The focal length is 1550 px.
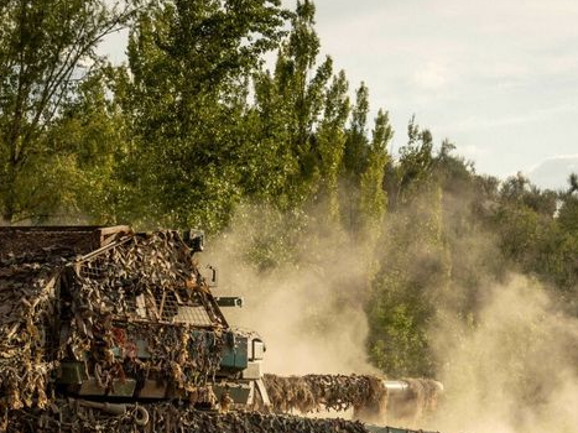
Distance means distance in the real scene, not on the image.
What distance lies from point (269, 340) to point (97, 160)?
16.5 ft

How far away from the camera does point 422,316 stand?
33.6m

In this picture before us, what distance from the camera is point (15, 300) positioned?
12871mm

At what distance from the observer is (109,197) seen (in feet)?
85.1

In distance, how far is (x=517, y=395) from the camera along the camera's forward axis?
2767 centimetres

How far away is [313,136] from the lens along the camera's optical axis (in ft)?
117

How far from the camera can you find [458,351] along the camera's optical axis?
2952cm

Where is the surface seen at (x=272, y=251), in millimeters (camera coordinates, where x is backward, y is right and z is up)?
(-28393, -293, -646)

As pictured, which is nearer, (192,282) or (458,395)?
(192,282)

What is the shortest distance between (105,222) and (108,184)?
2.09ft

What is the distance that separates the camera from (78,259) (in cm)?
1341

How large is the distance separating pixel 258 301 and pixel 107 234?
1348cm

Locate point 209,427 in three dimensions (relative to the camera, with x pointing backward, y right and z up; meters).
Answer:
(-13.77, -0.71, -1.88)

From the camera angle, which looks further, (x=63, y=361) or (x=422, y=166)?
(x=422, y=166)

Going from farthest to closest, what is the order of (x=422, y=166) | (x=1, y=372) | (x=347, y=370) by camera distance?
(x=422, y=166) > (x=347, y=370) > (x=1, y=372)

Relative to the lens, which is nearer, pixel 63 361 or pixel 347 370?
pixel 63 361

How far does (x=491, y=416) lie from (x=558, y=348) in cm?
470

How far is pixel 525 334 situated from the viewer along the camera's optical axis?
29.7m

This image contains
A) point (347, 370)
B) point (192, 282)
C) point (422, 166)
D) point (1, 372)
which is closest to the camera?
point (1, 372)

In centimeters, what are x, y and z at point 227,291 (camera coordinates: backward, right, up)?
(-2575, -103, -124)

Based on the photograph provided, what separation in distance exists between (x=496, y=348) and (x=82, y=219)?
8213 millimetres

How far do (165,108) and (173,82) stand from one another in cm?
48

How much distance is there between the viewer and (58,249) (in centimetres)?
1373
